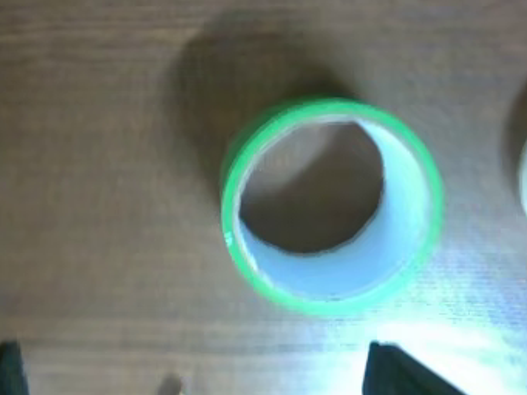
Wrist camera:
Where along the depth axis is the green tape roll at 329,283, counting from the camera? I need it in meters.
It's about 0.228 m away.
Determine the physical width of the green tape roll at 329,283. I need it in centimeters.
Probably around 8.9 cm.
